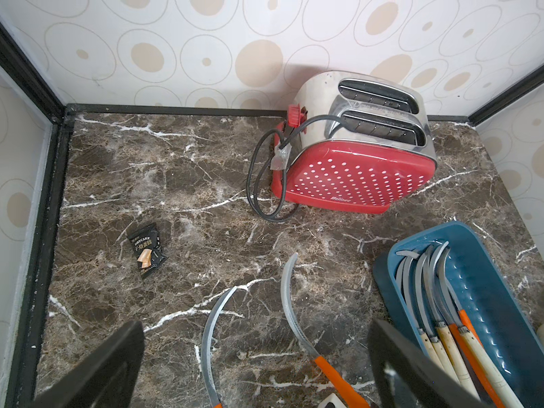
Input: Is it point [492, 162] or point [183, 115] that's closer to the camera?
Output: point [183, 115]
Input: Is it point [355, 237] or point [57, 232] that's closer to the camera?
Output: point [57, 232]
Input: Is it point [248, 103] or point [377, 201] that's closer to the camera?
Output: point [377, 201]
Input: Range to point [266, 147]? Measure in m. Just the number.
Output: 0.546
